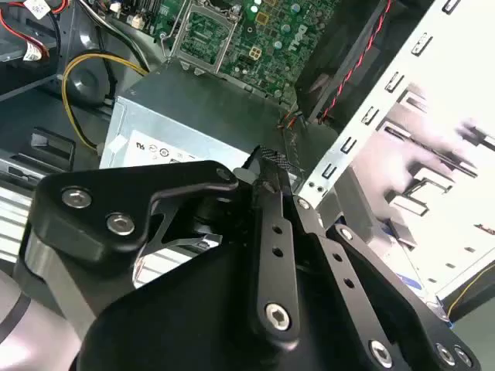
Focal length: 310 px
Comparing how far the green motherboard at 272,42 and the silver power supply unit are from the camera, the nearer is the silver power supply unit.
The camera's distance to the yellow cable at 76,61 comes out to 11.3in.
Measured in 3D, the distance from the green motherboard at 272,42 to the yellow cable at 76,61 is 7.5in.
